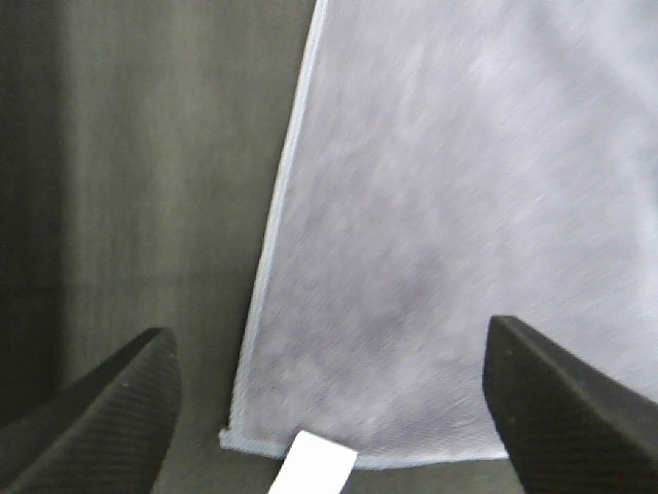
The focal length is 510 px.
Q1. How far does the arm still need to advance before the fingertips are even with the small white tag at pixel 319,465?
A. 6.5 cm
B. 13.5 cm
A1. A. 6.5 cm

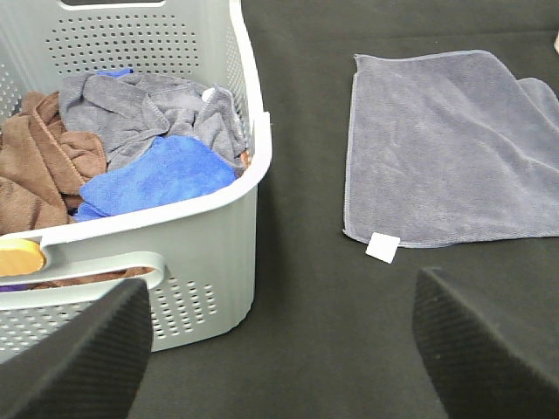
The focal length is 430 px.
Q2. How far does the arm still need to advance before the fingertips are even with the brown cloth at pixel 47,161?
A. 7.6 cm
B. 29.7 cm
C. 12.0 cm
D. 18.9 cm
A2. B. 29.7 cm

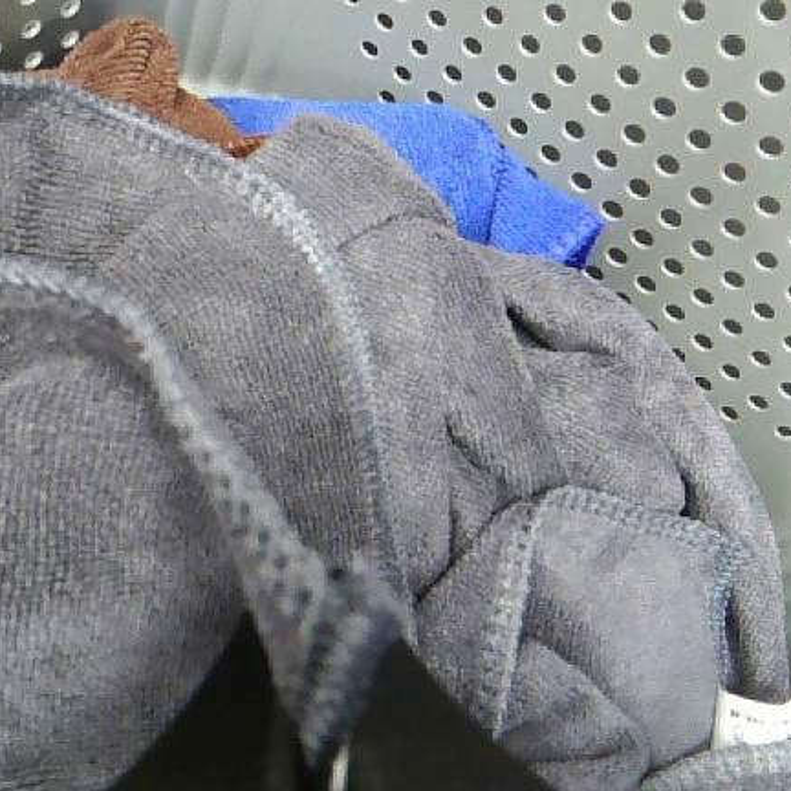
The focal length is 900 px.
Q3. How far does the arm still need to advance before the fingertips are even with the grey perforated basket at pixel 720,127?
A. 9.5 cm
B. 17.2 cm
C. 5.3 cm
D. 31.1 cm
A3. A. 9.5 cm

